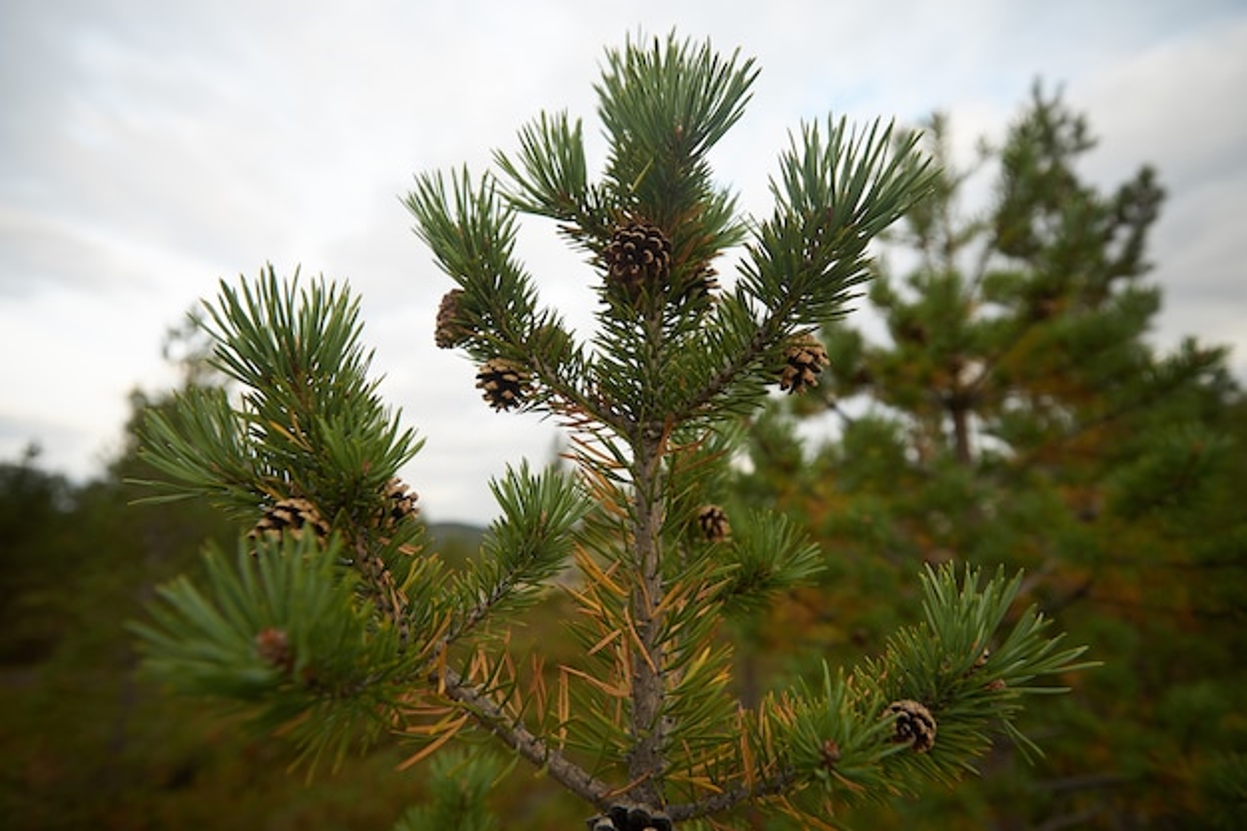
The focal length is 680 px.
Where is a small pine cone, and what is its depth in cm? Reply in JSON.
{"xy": [638, 258], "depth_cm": 40.6}
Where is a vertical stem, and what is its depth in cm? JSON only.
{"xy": [648, 578], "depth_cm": 42.2}
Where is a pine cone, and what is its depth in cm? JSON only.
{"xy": [289, 521], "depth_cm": 31.4}
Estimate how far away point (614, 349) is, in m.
0.419
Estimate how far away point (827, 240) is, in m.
0.361
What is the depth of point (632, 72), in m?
0.422
